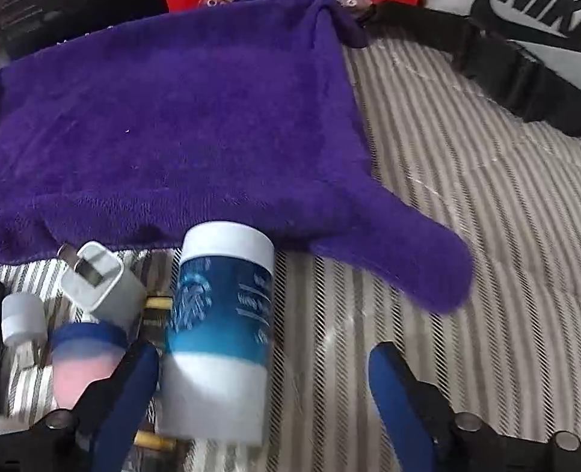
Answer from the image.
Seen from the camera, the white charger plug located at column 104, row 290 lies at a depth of 127 mm.
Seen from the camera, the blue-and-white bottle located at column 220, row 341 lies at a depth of 107 mm.
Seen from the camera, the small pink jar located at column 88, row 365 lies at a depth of 119 mm.
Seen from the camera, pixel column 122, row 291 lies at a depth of 133 mm.
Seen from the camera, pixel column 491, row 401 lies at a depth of 118 mm.
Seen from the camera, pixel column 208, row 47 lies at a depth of 262 mm.
